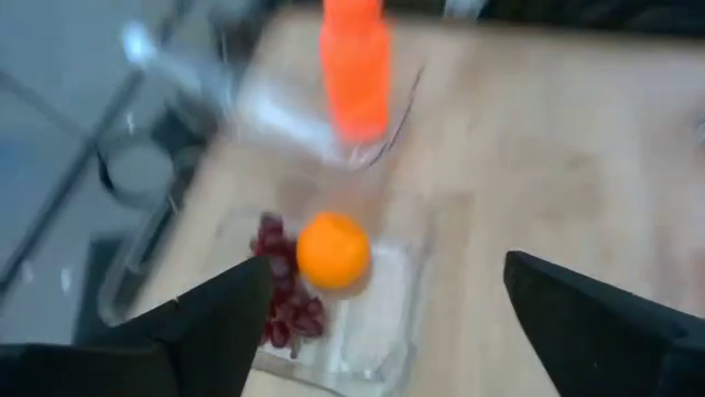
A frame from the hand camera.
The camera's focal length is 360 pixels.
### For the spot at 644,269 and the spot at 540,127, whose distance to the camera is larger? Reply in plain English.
It would be the spot at 540,127.

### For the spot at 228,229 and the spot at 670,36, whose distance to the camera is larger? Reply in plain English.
It would be the spot at 670,36.

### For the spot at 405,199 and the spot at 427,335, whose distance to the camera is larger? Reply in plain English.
It would be the spot at 405,199.

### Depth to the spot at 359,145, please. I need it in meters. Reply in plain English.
That's 0.373 metres.

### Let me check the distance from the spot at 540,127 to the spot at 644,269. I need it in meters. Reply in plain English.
It's about 0.195 metres.

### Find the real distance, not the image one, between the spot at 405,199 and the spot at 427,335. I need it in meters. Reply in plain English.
That's roughly 0.152 metres.

